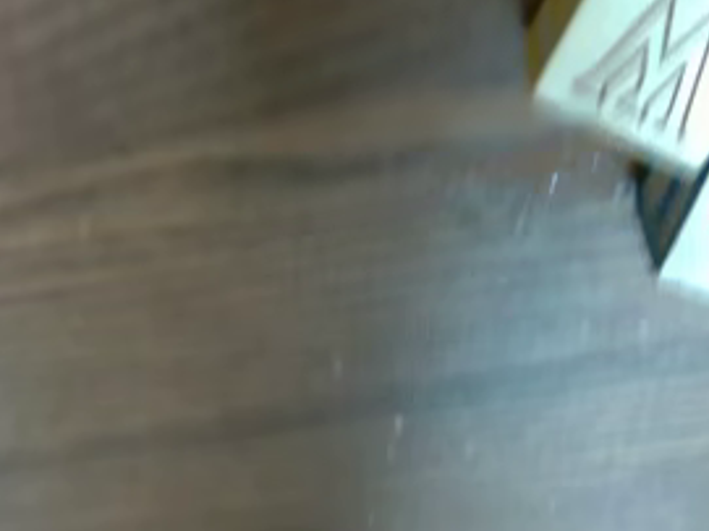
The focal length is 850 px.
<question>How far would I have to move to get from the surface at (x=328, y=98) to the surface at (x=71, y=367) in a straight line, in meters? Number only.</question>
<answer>0.100</answer>
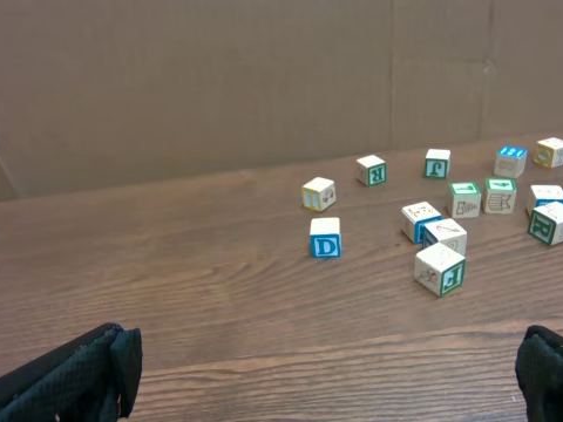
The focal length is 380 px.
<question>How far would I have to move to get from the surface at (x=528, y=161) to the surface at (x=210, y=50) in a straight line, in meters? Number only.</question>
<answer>0.478</answer>
